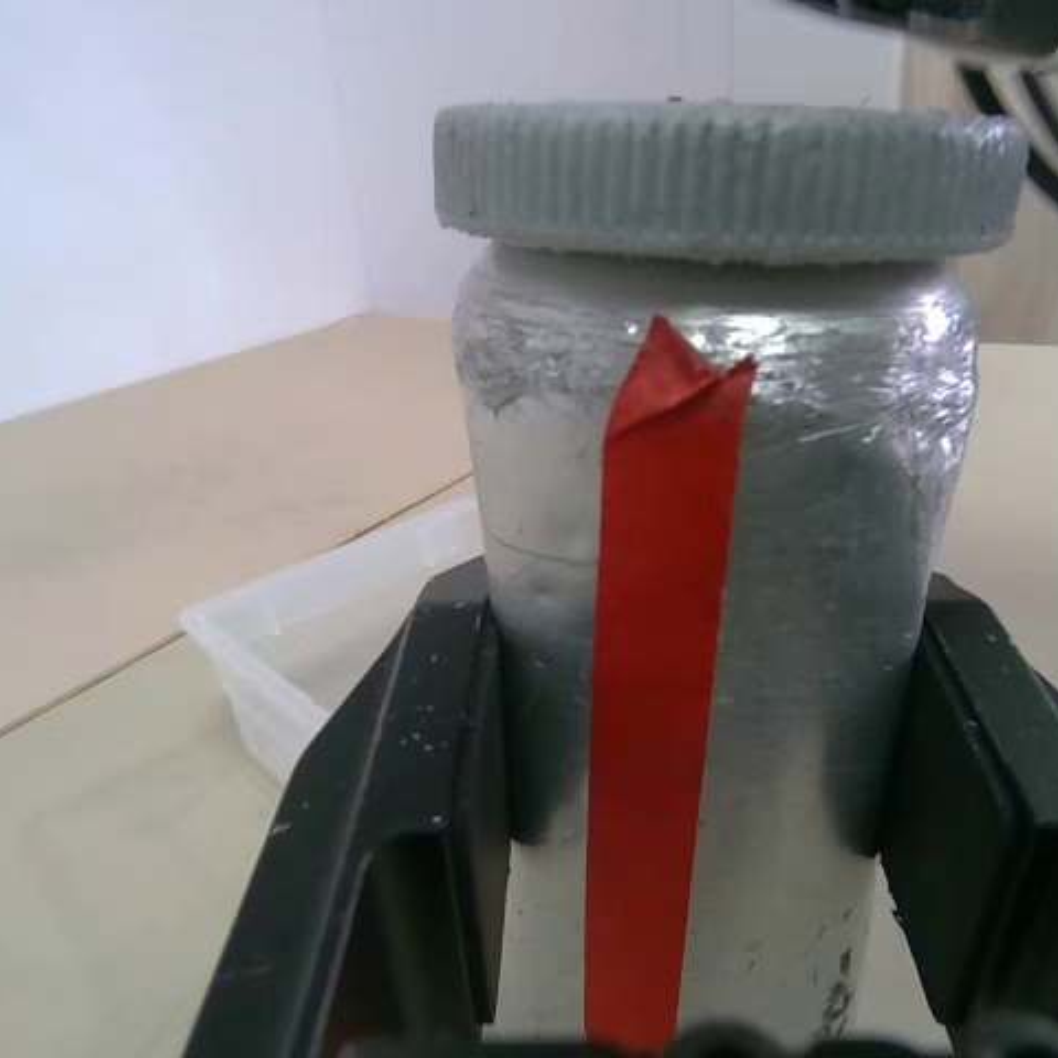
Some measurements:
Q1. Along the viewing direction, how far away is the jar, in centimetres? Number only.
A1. 5.8

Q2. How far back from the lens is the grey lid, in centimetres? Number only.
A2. 5.7

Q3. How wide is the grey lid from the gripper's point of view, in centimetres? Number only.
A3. 1.0

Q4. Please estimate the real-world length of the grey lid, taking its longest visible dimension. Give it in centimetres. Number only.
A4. 4.4

